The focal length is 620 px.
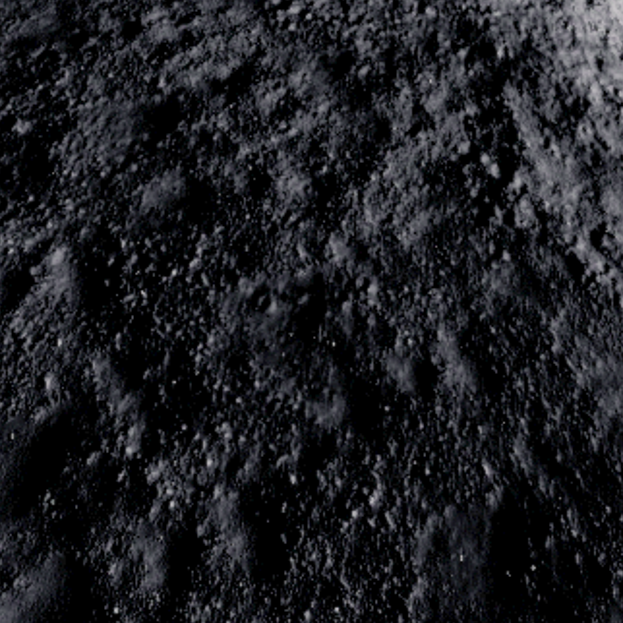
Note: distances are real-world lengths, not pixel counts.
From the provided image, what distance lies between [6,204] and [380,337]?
228 inches

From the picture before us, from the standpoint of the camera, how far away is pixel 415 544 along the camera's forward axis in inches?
310

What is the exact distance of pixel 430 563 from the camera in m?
7.80

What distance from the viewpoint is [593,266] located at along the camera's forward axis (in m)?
11.5

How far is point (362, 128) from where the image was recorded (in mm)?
11634

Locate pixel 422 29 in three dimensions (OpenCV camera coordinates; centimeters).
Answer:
(255, -655, 1423)

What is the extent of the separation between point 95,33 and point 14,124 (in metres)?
2.67

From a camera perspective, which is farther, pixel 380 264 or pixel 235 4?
pixel 235 4

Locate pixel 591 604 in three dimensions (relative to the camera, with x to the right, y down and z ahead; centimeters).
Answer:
(344, 361, 806)

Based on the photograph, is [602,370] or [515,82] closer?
[602,370]

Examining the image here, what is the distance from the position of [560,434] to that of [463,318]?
2.16 meters

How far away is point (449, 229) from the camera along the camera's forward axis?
10911 mm

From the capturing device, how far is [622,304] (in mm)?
11198

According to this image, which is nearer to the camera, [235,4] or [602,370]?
[602,370]

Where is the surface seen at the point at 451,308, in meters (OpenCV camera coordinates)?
(2.20, -0.07, 9.99)

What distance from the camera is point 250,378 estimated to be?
8.40 m

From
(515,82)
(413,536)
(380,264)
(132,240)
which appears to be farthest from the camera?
(515,82)

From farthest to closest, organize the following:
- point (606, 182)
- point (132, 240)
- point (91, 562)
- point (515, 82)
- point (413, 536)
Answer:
1. point (515, 82)
2. point (606, 182)
3. point (132, 240)
4. point (413, 536)
5. point (91, 562)

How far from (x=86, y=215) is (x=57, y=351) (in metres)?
2.22

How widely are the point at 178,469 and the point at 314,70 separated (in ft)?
27.1

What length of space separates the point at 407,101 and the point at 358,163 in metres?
2.38

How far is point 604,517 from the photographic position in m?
8.77

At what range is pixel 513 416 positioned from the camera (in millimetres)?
9243
